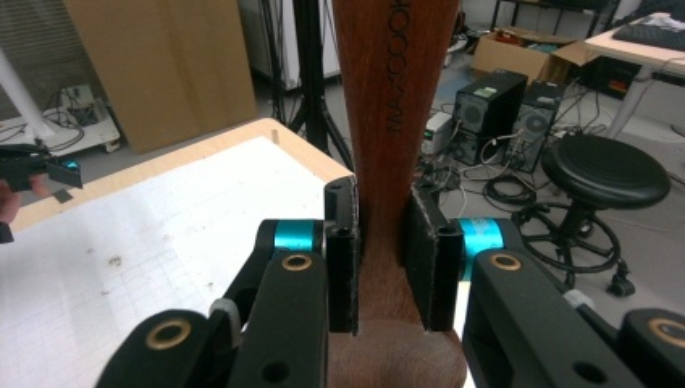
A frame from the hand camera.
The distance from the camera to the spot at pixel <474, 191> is 162.5 centimetres.
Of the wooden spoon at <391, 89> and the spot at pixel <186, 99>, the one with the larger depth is the spot at pixel <186, 99>.
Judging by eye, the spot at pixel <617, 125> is 154.2 centimetres from the camera.
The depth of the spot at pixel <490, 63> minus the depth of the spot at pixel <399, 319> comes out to 234.1 centimetres.
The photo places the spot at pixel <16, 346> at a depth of 40.6 centimetres.
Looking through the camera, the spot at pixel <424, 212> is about 8.4 centimetres away.
